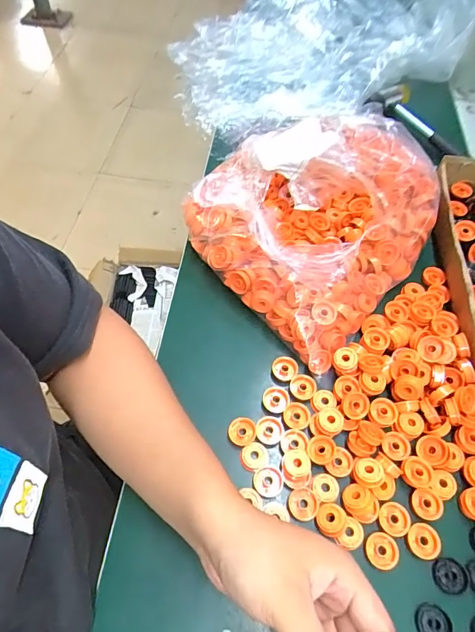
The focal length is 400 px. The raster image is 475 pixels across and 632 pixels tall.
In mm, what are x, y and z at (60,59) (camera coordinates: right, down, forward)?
(-981, -1429, 2211)

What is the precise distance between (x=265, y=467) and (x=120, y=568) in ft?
0.463

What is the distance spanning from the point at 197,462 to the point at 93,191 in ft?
5.478

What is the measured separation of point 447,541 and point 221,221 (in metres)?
0.376

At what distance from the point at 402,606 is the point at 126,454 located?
26.0cm

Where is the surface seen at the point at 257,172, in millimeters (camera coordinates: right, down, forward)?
(22, -162, 447)

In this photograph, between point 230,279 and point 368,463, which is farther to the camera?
point 230,279

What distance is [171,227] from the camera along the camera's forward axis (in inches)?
61.11

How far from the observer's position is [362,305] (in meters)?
0.431

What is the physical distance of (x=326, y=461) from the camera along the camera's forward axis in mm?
355

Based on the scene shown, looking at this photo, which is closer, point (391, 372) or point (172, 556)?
point (172, 556)

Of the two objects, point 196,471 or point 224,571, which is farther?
point 196,471

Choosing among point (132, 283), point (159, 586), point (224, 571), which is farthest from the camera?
point (132, 283)

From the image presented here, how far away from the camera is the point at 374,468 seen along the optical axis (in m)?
0.344

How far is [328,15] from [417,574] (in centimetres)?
78.4

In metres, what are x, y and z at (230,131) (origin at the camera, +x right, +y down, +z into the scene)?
(-0.010, -0.264, 0.569)

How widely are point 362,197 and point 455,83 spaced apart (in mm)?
413

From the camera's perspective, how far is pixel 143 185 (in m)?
1.629

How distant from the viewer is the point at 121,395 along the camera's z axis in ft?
1.039

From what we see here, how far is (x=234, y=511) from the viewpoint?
10.51 inches

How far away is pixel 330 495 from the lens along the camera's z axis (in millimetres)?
346

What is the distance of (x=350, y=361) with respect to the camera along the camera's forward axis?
392 millimetres

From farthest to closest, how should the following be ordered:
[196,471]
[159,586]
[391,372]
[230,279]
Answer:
1. [230,279]
2. [391,372]
3. [159,586]
4. [196,471]
